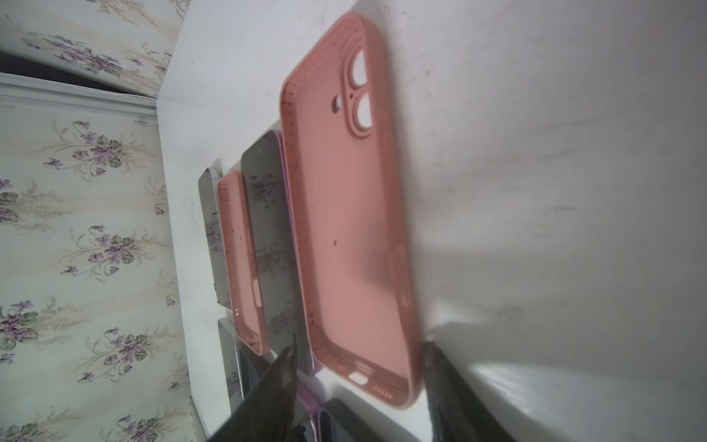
> From the camera, how far is the bare black phone at 268,229? Tell me briefly.
About 18.1 cm from the camera.
> From the camera, how far is the spot at pixel 598,402? Tell me briefly.
About 6.5 cm from the camera.
> From the camera, how far is the spot at pixel 214,424? Tell me briefly.
About 46.6 cm from the camera.
> From the camera, how far is the spot at pixel 534,216? Tell me briefly.
About 7.0 cm from the camera.
> From the camera, how far is the spot at pixel 169,182? Tell me briefly.
About 55.8 cm from the camera.
